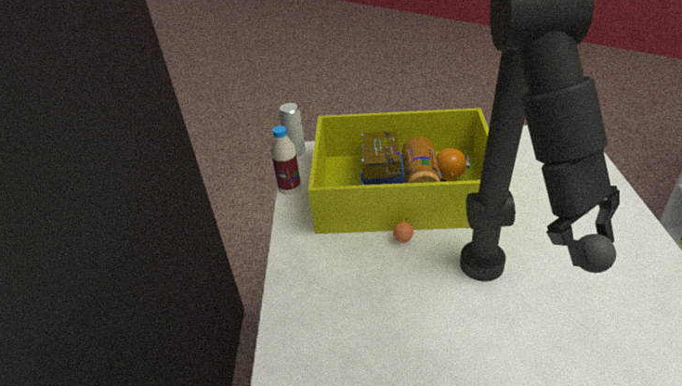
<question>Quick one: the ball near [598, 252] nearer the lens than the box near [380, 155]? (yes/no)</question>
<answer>Yes.</answer>
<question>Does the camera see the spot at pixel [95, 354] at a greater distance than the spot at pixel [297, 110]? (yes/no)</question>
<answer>No.</answer>
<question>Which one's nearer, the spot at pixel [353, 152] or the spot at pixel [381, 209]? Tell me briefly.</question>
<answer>Should be the spot at pixel [381, 209].</answer>
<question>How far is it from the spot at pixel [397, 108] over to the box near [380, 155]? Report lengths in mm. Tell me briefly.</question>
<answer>Estimated: 1873 millimetres.</answer>
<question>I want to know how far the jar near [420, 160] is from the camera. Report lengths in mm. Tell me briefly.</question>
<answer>Roughly 1031 millimetres.</answer>
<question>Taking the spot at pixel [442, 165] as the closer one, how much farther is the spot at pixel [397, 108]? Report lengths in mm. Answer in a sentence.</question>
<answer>It's 1784 millimetres deeper.</answer>
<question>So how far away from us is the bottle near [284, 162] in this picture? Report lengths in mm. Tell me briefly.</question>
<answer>Estimated at 1123 millimetres.</answer>
